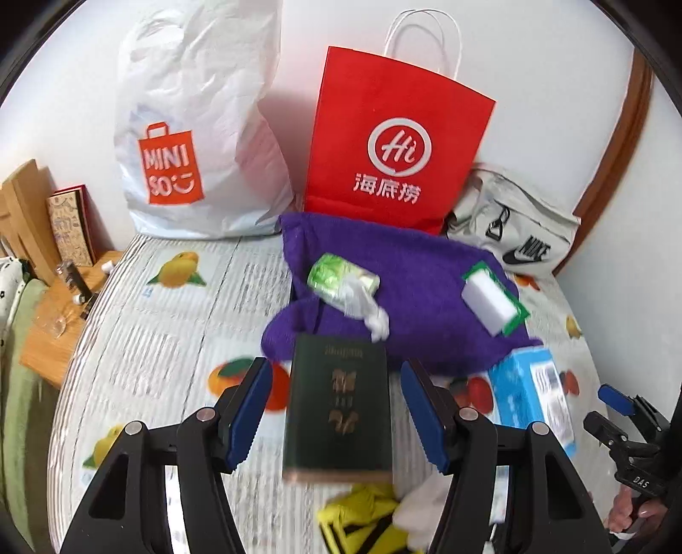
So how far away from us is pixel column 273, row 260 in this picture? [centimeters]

33.9 centimeters.

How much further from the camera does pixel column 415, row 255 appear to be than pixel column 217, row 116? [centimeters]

20.5 centimeters.

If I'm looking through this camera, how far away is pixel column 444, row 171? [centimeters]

31.5 centimeters.

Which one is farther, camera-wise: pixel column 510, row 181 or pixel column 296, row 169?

Pixel column 296, row 169.

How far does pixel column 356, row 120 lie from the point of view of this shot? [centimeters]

26.9 centimeters.

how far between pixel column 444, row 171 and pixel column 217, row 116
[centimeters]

29.5 centimeters.

